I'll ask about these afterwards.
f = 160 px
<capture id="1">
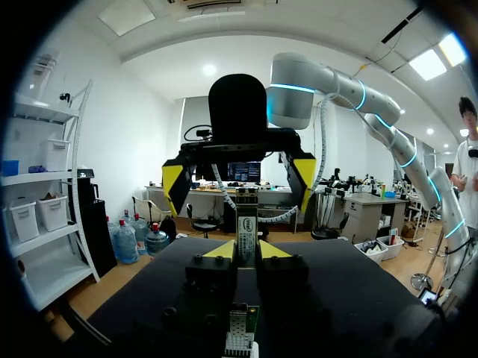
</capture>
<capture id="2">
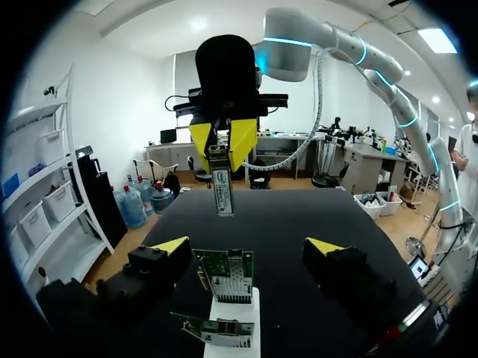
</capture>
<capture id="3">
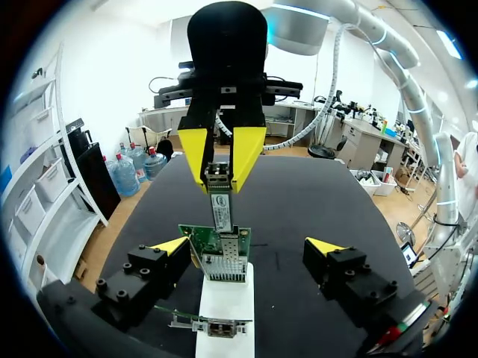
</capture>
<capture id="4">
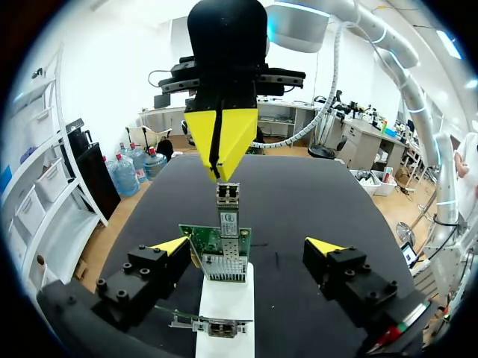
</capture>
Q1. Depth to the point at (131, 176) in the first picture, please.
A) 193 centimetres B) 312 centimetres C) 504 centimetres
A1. A

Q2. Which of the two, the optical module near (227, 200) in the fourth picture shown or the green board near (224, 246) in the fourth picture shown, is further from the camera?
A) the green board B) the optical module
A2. A

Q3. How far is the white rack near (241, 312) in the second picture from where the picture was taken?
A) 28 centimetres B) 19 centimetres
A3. B

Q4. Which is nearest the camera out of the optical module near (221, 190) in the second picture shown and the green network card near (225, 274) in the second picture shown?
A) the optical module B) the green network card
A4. A

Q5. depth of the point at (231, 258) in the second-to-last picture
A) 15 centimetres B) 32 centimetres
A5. A

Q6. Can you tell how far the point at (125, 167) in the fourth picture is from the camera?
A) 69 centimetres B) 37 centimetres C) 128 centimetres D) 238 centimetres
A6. C

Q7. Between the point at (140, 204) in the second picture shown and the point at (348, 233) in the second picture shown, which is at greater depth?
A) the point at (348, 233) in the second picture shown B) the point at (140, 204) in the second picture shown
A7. B

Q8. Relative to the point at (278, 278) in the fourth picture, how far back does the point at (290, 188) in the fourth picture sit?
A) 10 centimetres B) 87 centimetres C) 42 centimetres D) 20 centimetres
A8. D

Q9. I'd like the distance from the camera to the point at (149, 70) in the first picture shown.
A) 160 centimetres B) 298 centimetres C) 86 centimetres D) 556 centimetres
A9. A

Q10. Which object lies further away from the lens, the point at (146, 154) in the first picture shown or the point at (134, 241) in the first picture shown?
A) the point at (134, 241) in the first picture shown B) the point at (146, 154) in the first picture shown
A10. B

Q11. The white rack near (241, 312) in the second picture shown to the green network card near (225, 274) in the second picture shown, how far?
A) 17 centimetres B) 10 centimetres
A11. B

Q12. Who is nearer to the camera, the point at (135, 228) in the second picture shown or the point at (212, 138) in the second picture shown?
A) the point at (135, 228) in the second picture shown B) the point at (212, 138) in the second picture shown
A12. B

